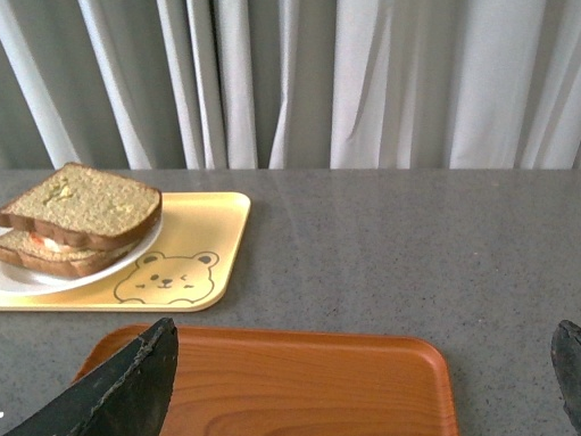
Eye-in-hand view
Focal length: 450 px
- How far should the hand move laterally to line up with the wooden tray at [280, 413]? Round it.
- 2 in to the left.
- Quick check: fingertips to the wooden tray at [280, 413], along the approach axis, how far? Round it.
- 6 in.
